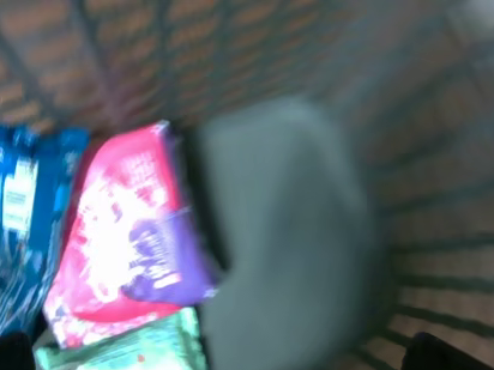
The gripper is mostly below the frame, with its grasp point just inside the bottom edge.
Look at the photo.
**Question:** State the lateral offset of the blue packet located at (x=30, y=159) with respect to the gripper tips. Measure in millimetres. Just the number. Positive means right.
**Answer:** -112

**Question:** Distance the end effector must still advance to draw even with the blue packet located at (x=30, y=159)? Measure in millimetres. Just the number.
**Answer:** 155

